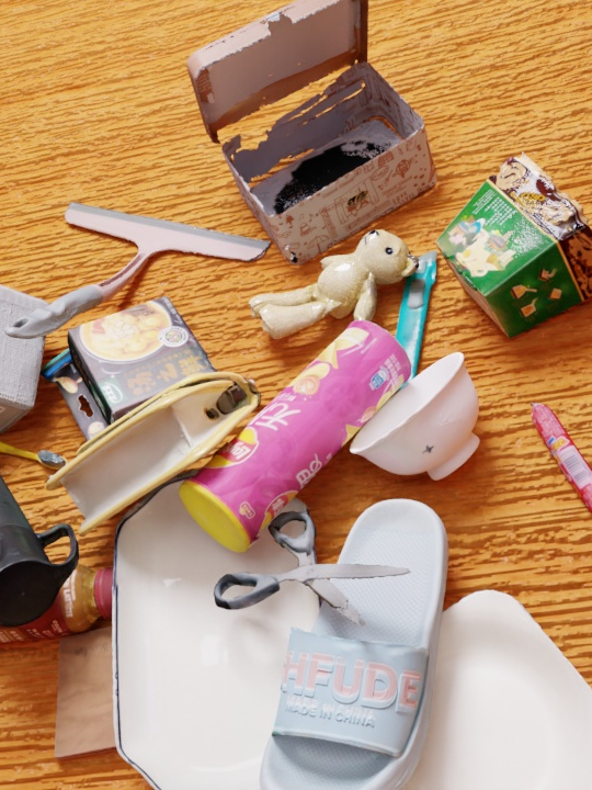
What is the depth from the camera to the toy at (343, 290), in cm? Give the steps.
Edges: (267, 333), (411, 252)
True size across the line of sight ≈ 14.9 cm
Apparent size = √((411 - 267)² + (333 - 252)²) = 165 px
Focal length ≈ 1010 px
Depth = focal length · true size / apparent size = 1010 · 14.9 / 165 = 91.2 cm
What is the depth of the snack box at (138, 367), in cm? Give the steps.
Edges: (43, 375), (175, 307)
True size across the line of sight ≈ 13.6 cm
Apparent size = √((175 - 43)² + (375 - 307)²) = 148 px
Depth = focal length · true size / apparent size = 1010 · 13.6 / 148 = 92.8 cm
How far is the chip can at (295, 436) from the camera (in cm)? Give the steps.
Edges: (393, 336), (201, 528)
True size across the line of sight ≈ 21.8 cm
Apparent size = √((393 - 201)² + (528 - 336)²) = 272 px
Depth = focal length · true size / apparent size = 1010 · 21.8 / 272 = 80.9 cm
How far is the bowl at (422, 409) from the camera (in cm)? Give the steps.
Edges: (464, 356), (363, 457)
True size across the line of sight ≈ 11.5 cm
Apparent size = √((464 - 363)² + (457 - 356)²) = 143 px
Depth = focal length · true size / apparent size = 1010 · 11.5 / 143 = 81.2 cm
